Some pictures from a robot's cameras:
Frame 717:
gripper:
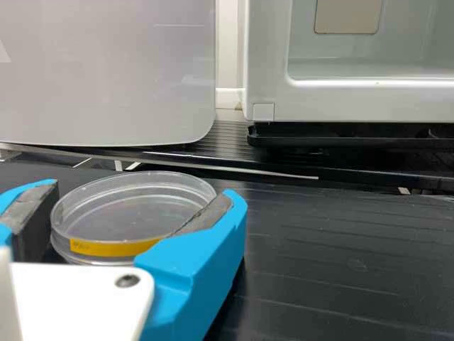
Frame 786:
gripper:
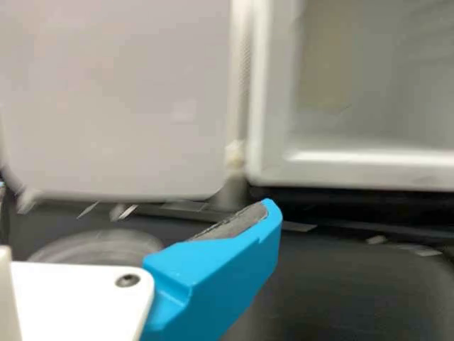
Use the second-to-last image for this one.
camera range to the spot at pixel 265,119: 281mm
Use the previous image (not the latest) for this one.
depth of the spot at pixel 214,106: 324mm
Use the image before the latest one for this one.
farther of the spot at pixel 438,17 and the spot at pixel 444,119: the spot at pixel 438,17
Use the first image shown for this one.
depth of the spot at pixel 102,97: 319mm
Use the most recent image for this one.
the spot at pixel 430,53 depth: 506mm
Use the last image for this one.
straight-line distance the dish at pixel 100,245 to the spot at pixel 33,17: 248mm
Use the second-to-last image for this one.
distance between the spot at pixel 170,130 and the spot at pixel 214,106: 52mm
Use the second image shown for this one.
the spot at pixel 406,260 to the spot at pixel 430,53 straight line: 376mm
